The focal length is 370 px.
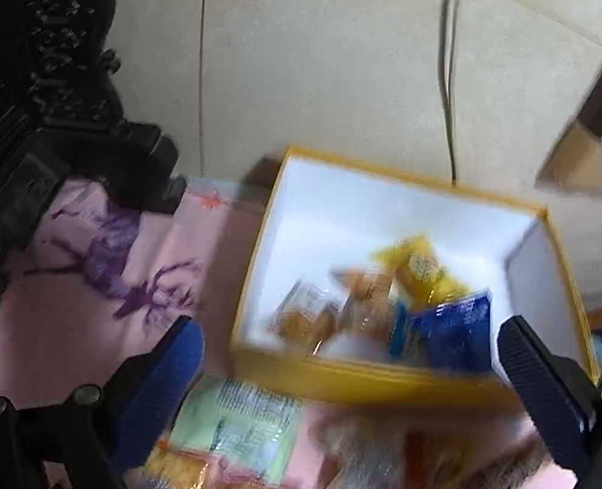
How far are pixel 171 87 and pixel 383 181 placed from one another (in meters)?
0.278

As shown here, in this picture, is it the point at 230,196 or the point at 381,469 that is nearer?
the point at 381,469

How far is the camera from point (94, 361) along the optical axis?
32.8 centimetres

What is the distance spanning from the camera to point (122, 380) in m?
0.081

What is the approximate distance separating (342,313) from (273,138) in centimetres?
23.0

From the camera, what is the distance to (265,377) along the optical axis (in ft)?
0.962

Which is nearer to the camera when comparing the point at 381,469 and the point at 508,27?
the point at 381,469

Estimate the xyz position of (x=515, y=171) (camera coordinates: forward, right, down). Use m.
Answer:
(0.458, 0.301, -0.099)

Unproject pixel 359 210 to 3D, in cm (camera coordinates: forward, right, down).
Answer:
(43.9, 6.9, -4.1)

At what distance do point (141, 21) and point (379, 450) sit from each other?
19.38 inches

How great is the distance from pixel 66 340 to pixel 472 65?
536mm

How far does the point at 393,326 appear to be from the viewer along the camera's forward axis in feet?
1.252

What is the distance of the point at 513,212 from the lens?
0.392 meters

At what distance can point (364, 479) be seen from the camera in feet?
0.870

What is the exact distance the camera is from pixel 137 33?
35.1 centimetres

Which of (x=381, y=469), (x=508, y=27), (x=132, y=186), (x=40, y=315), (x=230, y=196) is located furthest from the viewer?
(x=230, y=196)

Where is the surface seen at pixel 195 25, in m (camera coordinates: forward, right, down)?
(0.345, -0.122, -0.232)

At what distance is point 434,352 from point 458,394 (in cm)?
8.3

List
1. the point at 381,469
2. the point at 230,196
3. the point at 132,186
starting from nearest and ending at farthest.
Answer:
the point at 381,469, the point at 132,186, the point at 230,196

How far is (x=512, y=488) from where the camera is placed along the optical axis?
10.21 inches

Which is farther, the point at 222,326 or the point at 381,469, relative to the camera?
the point at 222,326

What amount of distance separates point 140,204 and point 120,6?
0.798ft

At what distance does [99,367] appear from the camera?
0.325 m
